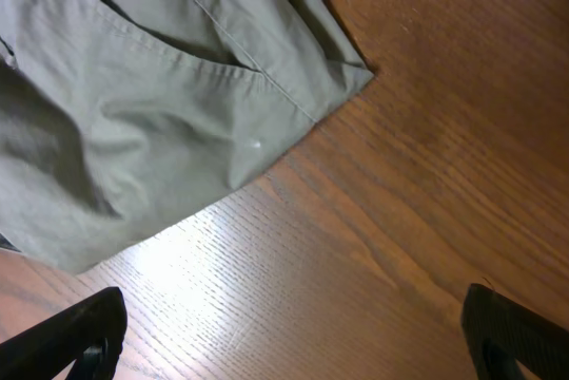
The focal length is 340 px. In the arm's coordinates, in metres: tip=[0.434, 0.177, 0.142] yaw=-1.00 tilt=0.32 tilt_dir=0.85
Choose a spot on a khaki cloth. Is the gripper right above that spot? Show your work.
Khaki cloth: at (136, 100)
Spot straight below the gripper: (311, 212)
Error right in the picture ≈ -0.125 m
Error up in the picture ≈ 0.079 m
Picture right, in the arm's axes = (cos(yaw), sin(yaw)) = (cos(-1.00), sin(-1.00)) = (0.540, -0.841)
Picture up, in the arm's axes = (-sin(yaw), cos(yaw)) = (0.841, 0.540)
Move = error right × picture right + error up × picture up = -0.125 × (0.540, -0.841) + 0.079 × (0.841, 0.540) = (-0.001, 0.148) m
Goal = tip + move = (0.434, 0.177) + (-0.001, 0.148) = (0.433, 0.325) m
Length of the move = √((-0.001)² + 0.148²) = 0.148 m
Lined up (within 0.02 m)? 0.148 ≥ 0.02, so no
